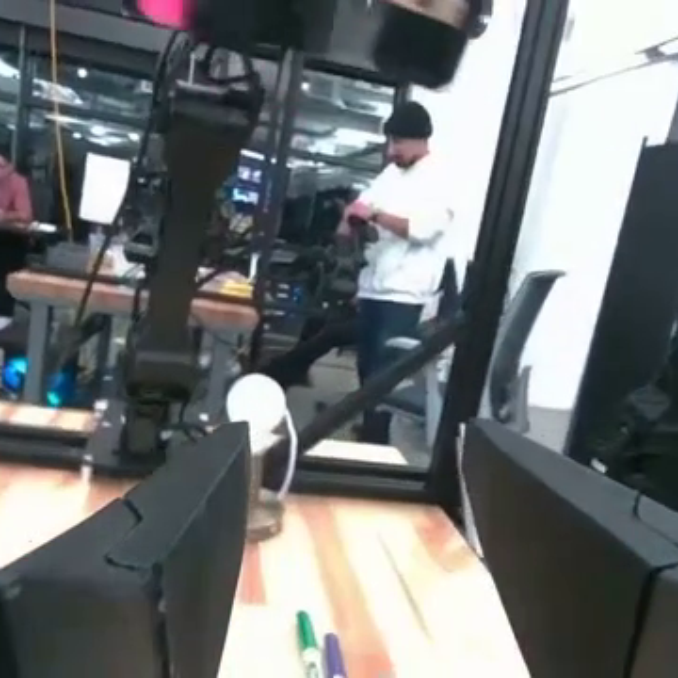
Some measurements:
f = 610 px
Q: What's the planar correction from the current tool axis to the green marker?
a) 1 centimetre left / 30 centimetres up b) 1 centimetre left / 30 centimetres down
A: b
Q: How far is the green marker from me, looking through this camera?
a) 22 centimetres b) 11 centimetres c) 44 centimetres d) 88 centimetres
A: c
